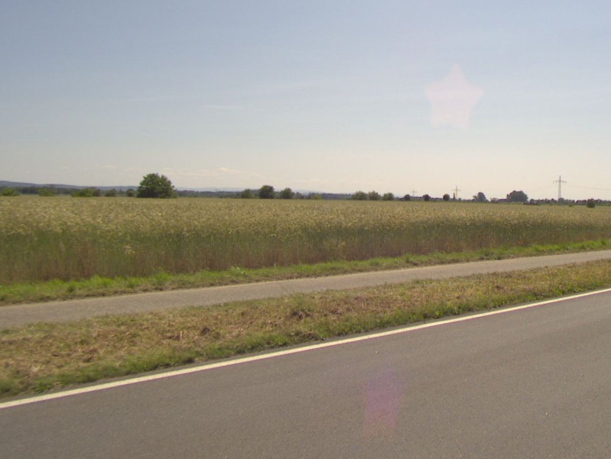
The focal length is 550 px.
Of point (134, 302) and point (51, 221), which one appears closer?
point (134, 302)

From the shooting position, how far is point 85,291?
10805 millimetres

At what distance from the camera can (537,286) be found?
32.1ft

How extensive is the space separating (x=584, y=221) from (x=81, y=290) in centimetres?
2173

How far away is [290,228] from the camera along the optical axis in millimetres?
15924

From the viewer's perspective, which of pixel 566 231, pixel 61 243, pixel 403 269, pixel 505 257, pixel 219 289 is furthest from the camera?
pixel 566 231

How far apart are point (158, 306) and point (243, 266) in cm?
402

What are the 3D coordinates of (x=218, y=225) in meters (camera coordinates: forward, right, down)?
(14.74, -2.23, -0.11)

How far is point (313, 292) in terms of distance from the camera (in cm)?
988

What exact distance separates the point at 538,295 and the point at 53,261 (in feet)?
32.3

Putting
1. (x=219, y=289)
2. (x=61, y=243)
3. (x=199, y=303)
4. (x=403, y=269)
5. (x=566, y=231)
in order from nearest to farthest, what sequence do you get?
1. (x=199, y=303)
2. (x=219, y=289)
3. (x=61, y=243)
4. (x=403, y=269)
5. (x=566, y=231)

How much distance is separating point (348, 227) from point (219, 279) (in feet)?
18.5

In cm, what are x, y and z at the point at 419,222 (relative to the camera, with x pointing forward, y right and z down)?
(1844, 391, -23)

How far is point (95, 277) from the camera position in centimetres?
1222

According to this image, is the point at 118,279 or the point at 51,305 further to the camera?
the point at 118,279

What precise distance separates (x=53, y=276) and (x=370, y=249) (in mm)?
8484

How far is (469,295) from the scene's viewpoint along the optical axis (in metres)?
9.23

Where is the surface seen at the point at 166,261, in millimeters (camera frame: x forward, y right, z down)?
(13558, -3235, 719)

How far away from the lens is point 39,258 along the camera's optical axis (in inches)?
487

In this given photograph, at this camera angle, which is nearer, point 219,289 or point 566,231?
point 219,289

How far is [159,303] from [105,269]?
11.7 feet

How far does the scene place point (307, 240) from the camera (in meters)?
15.9

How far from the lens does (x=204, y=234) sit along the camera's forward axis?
14.3 meters
